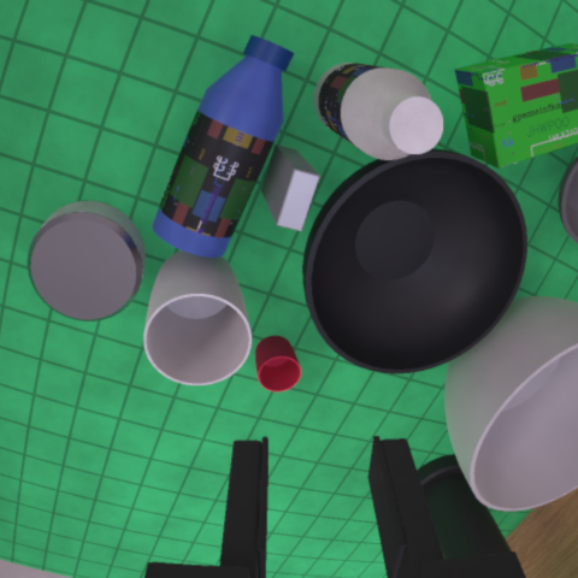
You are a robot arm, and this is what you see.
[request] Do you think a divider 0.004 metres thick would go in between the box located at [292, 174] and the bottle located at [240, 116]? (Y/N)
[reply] Y
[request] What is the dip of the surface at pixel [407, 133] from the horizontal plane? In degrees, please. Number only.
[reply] 0
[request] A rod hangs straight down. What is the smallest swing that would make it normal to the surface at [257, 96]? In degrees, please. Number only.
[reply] 27
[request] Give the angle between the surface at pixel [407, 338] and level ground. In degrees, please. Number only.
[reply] 57
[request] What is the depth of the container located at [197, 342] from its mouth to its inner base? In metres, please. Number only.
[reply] 0.081
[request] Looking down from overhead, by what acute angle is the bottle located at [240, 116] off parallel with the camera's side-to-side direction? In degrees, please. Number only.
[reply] 65
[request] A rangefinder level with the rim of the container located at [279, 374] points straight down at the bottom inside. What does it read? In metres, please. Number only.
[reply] 0.032
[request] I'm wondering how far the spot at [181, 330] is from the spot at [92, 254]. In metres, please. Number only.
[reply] 0.093
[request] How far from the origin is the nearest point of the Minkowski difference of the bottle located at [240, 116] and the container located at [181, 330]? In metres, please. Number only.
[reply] 0.010
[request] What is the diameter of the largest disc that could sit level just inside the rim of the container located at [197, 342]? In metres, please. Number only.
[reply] 0.066
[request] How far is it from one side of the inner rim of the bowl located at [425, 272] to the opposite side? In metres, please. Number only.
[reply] 0.165
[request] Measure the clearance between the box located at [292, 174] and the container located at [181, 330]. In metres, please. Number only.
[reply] 0.055
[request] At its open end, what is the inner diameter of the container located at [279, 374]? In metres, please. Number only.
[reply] 0.032
